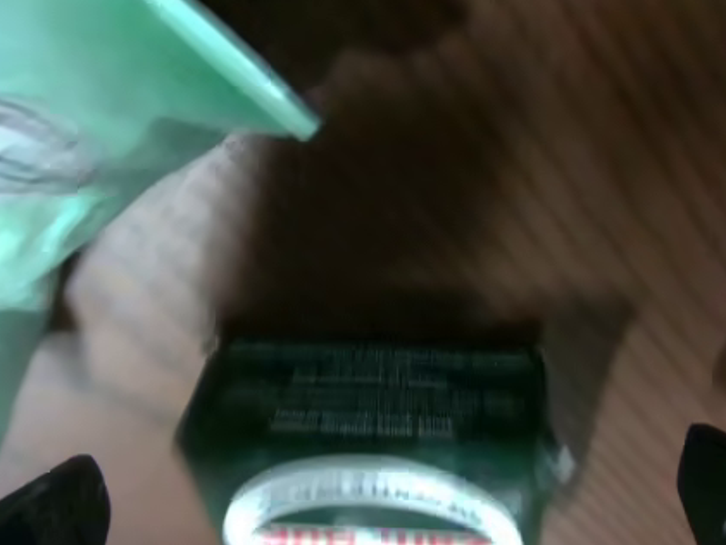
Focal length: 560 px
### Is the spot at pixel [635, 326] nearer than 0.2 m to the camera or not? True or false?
True

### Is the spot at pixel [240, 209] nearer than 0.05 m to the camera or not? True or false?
False

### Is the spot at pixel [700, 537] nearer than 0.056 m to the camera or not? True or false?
False

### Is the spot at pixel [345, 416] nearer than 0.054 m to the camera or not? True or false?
False

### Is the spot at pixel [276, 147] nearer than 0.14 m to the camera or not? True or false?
True

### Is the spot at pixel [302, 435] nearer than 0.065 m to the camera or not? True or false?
False

